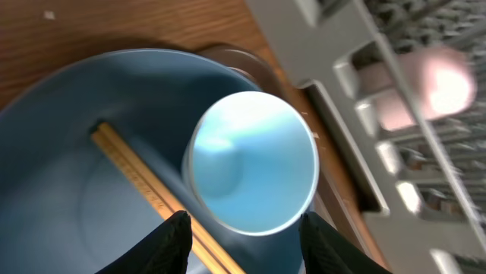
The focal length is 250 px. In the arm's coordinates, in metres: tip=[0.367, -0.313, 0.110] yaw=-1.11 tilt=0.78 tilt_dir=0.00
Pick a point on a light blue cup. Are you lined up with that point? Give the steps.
Light blue cup: at (250, 162)
Where the gripper would land if lowered straight down: (220, 218)
Offset right in the image ≈ 0.045 m
Offset up in the image ≈ 0.037 m
Image right, in the arm's axes = (cos(yaw), sin(yaw)) = (cos(-1.11), sin(-1.11)) = (0.445, -0.896)
Image up, in the arm's axes = (-sin(yaw), cos(yaw)) = (0.896, 0.445)
Move = offset right × image right + offset up × image up = 0.045 × (0.445, -0.896) + 0.037 × (0.896, 0.445) = (0.053, -0.024) m
New position = tip + move = (0.367, -0.313) + (0.053, -0.024) = (0.420, -0.337) m
Length of the move = √(0.053² + (-0.024)²) = 0.058 m
Lined up (within 0.02 m)? 0.058 ≥ 0.02, so no
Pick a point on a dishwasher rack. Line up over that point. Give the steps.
Dishwasher rack: at (430, 240)
Where the gripper would land if lowered straight down: (220, 218)
Offset right in the image ≈ 0.203 m
Offset up in the image ≈ -0.028 m
Image right, in the arm's axes = (cos(yaw), sin(yaw)) = (cos(-1.11), sin(-1.11)) = (0.445, -0.896)
Image up, in the arm's axes = (-sin(yaw), cos(yaw)) = (0.896, 0.445)
Move = offset right × image right + offset up × image up = 0.203 × (0.445, -0.896) + (-0.028) × (0.896, 0.445) = (0.065, -0.194) m
New position = tip + move = (0.367, -0.313) + (0.065, -0.194) = (0.432, -0.507) m
Length of the move = √(0.065² + (-0.194)²) = 0.205 m
Lined up to begin with (within 0.02 m)? 0.205 ≥ 0.02, so no
